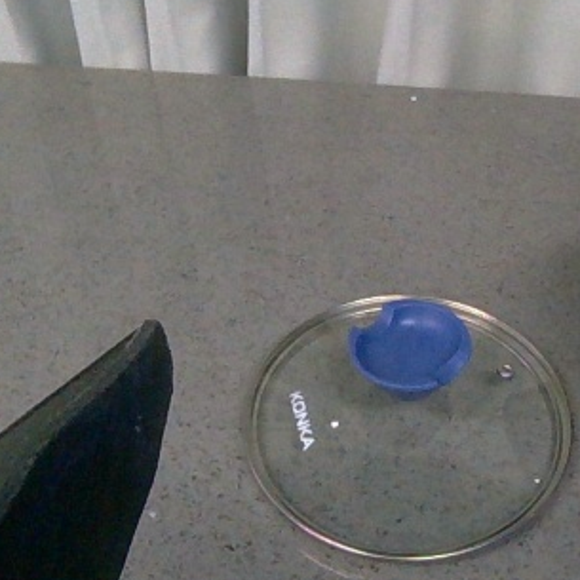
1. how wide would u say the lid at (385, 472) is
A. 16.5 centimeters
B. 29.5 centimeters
A
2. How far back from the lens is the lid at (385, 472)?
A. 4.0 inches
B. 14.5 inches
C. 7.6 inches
B
